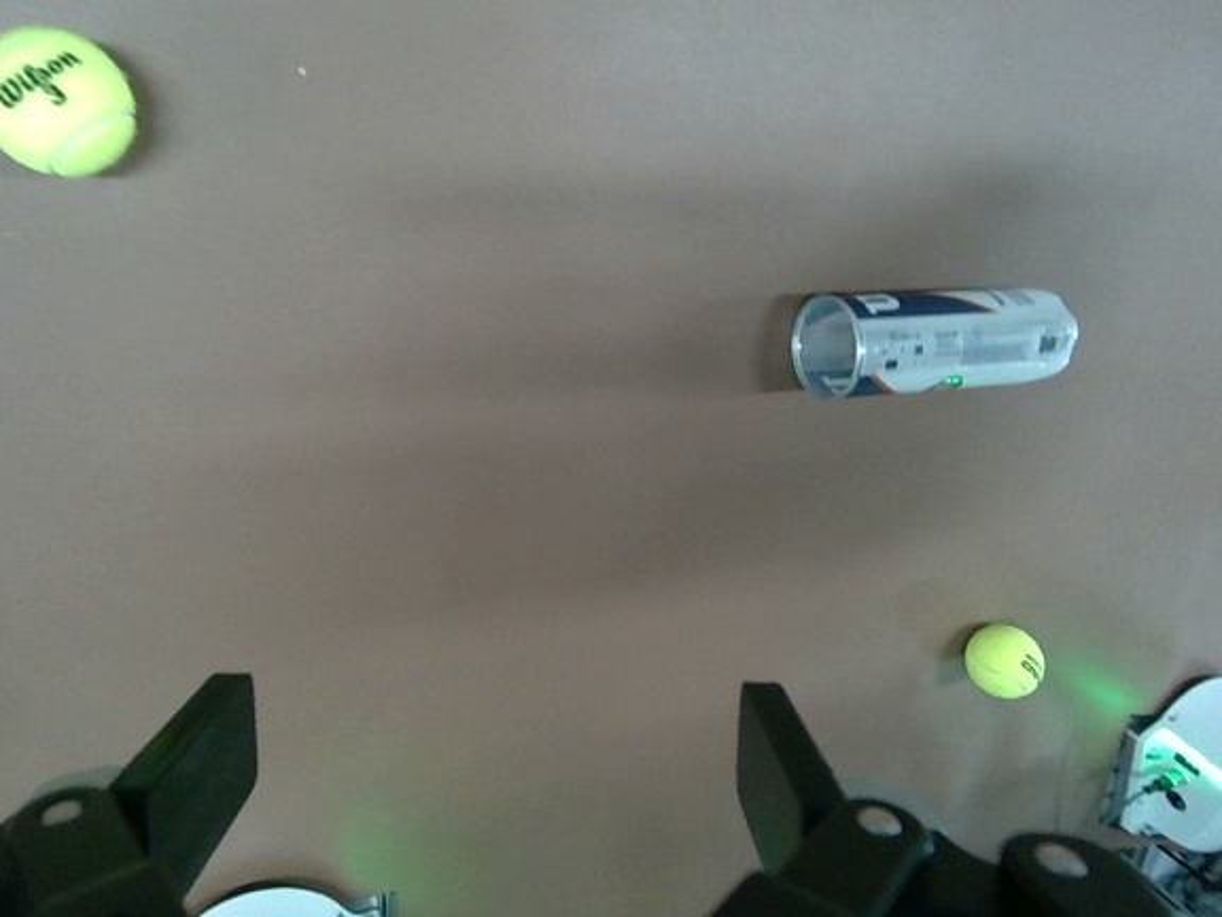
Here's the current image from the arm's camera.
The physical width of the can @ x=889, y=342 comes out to 2.7 inches.
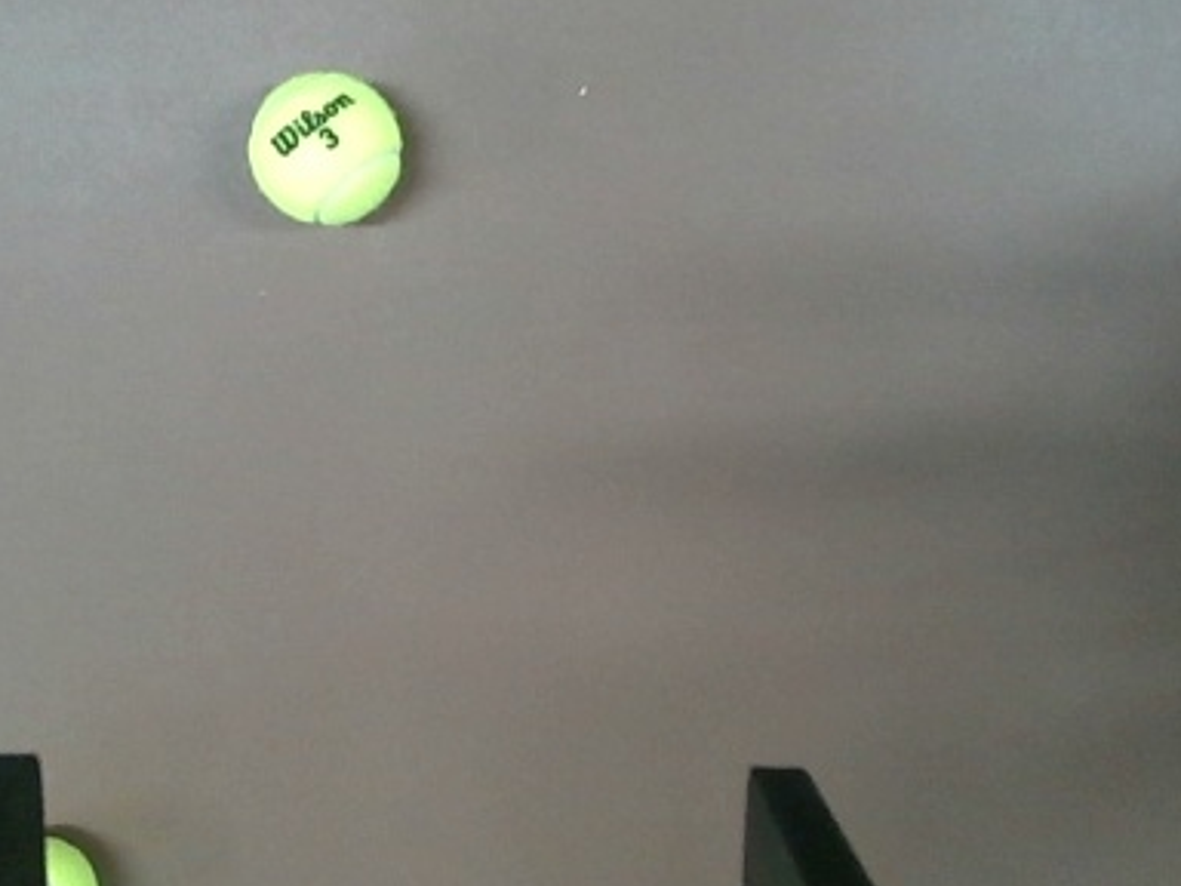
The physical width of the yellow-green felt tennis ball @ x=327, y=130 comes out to 2.6 inches.
